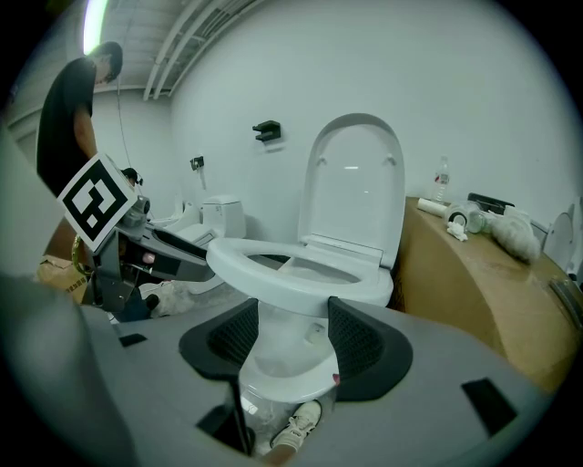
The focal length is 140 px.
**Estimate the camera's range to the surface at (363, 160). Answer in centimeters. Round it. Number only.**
43

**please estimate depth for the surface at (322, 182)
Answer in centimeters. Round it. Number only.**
53

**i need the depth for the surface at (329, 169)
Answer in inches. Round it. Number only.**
20

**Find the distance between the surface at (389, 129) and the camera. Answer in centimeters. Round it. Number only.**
33

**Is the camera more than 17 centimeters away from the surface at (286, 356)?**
yep

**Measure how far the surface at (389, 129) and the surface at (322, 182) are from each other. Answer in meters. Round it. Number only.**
0.31

